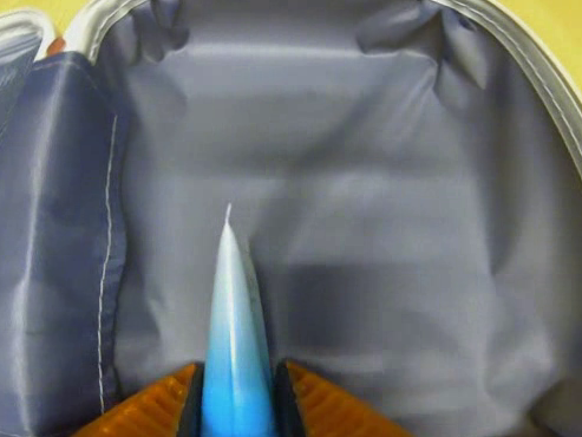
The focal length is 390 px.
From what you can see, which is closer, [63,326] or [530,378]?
[63,326]

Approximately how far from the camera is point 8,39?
5.07 inches

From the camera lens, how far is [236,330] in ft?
0.39

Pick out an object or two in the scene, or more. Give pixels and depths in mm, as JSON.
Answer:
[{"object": "open suitcase", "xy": [533, 91], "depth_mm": 125}, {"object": "blue-and-white tube", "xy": [234, 338], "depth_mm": 119}]

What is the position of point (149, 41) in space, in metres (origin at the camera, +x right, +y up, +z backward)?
(-0.070, 0.103, -0.161)

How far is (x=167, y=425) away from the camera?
0.09m

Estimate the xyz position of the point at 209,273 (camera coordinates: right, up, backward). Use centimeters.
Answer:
(-3.2, -2.5, -14.4)

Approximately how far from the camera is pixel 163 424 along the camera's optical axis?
0.09 m

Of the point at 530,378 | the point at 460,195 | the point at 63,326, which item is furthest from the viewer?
the point at 460,195

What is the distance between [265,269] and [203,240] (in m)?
0.03

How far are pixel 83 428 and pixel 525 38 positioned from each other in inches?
9.21

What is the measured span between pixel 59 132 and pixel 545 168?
0.18 metres

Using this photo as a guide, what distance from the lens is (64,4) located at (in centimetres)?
22.4

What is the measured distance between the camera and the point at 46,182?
0.309ft

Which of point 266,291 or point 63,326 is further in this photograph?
point 266,291

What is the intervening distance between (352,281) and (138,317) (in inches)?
3.35

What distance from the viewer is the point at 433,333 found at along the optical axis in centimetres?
13.6

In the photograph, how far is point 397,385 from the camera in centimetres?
12.8
